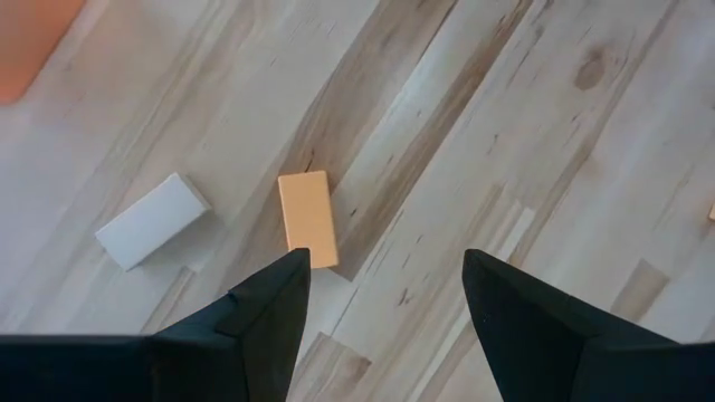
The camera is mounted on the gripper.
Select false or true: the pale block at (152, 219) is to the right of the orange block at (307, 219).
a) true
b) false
b
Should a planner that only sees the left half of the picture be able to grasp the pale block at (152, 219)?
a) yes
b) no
a
